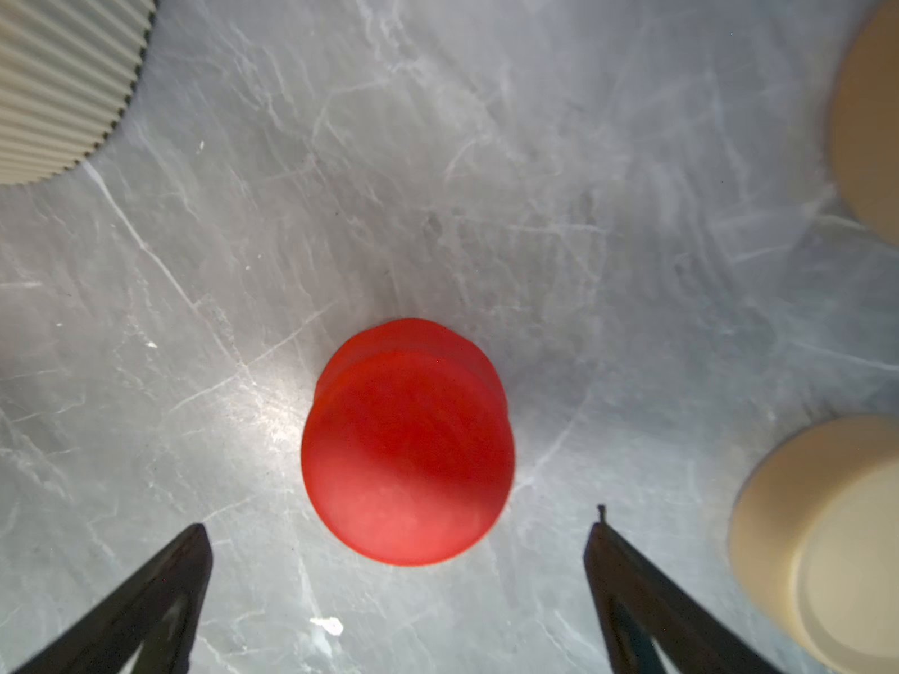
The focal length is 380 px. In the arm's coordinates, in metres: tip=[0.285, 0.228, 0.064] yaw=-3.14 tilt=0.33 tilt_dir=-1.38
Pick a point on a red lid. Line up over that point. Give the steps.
Red lid: pixel (406, 443)
Going straight down, the gripper lands at: (404, 504)
Offset right in the picture ~ 0.001 m
Offset up in the picture ~ 0.017 m
Picture right, in the arm's axes = (cos(yaw), sin(yaw)) = (cos(-3.14), sin(-3.14)) = (-1.000, -0.002)
Picture up, in the arm's axes = (-sin(yaw), cos(yaw)) = (0.002, -1.000)
Move = offset right * picture right + offset up * picture up = 0.001 * (-1.000, -0.002) + 0.017 * (0.002, -1.000) = (-0.001, -0.017) m
Target = tip + move = (0.285, 0.228) + (-0.001, -0.017) = (0.284, 0.211) m
Length of the move = sqrt((-0.001)**2 + (-0.017)**2) = 0.017 m
Lined up to begin with (within 0.02 m)? 0.017 < 0.02, so yes
